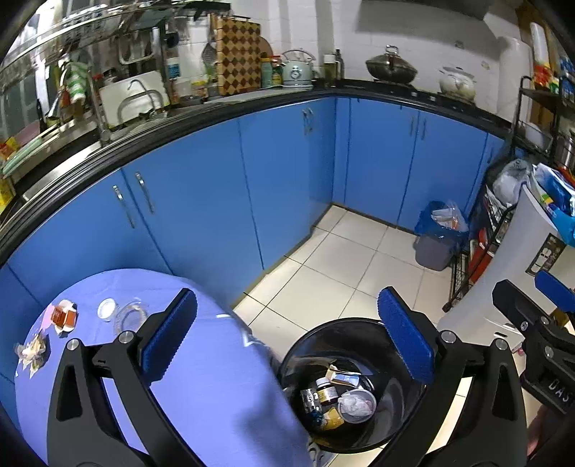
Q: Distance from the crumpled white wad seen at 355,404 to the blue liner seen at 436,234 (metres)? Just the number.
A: 0.835
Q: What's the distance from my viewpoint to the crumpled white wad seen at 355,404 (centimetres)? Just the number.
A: 34.0
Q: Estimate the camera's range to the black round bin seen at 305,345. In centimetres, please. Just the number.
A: 31.5
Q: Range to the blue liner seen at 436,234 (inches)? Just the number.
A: 33.9
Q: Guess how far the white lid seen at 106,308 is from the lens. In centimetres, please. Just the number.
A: 25.1
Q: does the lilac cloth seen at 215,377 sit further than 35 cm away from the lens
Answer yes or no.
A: No
